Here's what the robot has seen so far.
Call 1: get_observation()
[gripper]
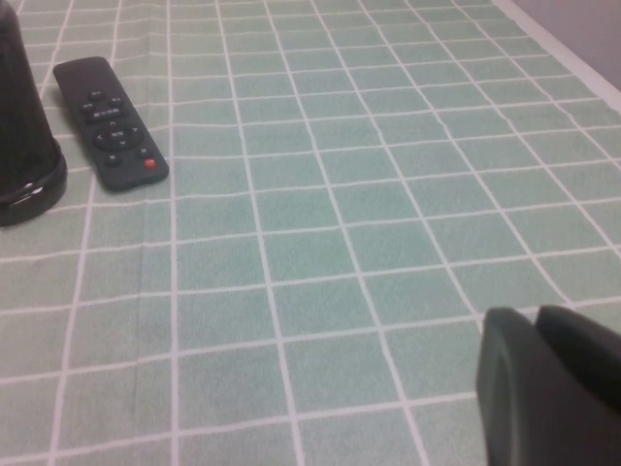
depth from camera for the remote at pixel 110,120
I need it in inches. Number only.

16.9

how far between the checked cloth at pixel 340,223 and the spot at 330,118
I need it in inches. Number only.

5.2

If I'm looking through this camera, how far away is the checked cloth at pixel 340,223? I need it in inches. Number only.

15.0

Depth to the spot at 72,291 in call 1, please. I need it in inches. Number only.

12.9

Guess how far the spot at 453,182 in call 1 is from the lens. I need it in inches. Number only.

16.7

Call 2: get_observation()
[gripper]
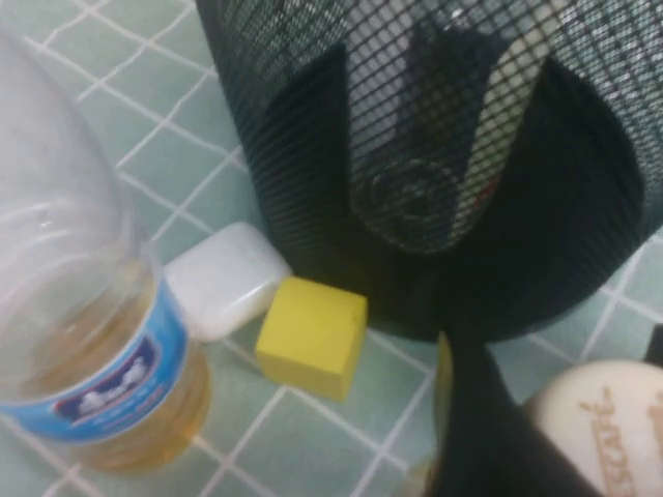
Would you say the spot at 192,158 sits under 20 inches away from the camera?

yep

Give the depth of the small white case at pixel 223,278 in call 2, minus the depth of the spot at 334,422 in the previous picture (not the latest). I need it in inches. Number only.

2.1

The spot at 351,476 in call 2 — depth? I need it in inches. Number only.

11.8

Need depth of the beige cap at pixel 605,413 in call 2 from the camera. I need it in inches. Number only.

4.8

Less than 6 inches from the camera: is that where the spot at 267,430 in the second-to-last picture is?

nope

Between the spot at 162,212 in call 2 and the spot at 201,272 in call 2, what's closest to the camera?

spot at 201,272 in call 2

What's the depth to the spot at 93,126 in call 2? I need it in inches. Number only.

16.9

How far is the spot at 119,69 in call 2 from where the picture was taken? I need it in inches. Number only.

18.1

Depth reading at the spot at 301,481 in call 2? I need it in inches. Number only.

11.8

